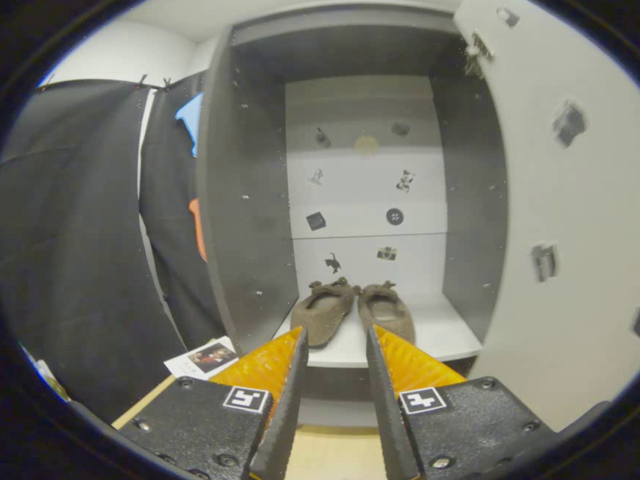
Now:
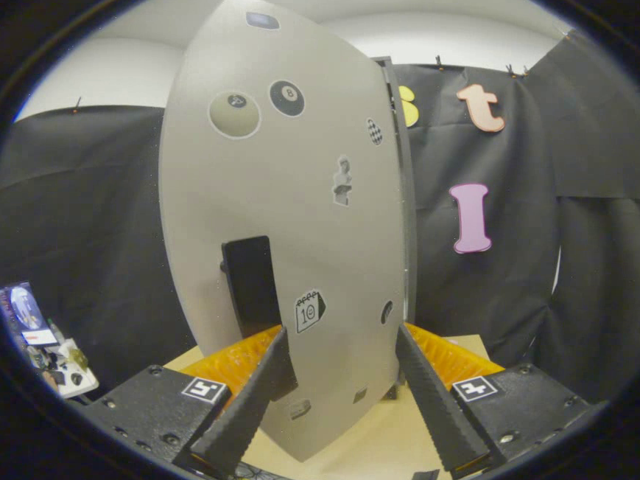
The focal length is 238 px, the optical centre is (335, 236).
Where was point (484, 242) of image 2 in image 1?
hidden
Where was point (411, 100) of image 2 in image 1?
hidden
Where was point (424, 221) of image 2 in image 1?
hidden
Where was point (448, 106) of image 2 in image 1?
hidden
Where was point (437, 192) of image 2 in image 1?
hidden
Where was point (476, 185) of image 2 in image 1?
hidden
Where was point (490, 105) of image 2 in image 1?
hidden
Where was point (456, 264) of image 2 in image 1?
hidden
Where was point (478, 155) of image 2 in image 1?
hidden
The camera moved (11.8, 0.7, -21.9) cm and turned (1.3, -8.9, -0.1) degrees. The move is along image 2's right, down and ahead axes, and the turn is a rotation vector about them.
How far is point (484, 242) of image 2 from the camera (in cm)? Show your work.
Match in image 1: hidden, so can't triangulate
Estimated depth ≈ 86.8 cm
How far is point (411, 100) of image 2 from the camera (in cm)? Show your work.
Match in image 1: hidden, so can't triangulate
Estimated depth ≈ 87.9 cm
